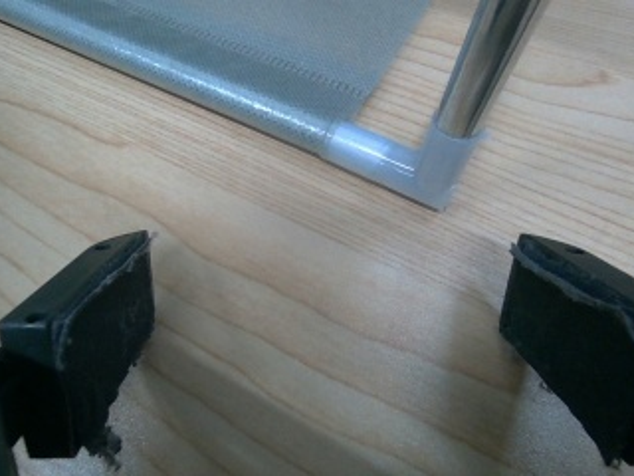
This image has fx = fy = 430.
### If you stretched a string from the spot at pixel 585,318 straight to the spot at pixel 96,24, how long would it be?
15.9 cm.

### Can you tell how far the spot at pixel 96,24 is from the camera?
13.8 cm.

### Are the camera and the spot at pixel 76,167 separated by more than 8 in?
No.

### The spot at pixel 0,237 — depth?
10.7 cm.

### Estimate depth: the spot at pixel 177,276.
10.6 cm.

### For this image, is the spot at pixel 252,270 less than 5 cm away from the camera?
No.

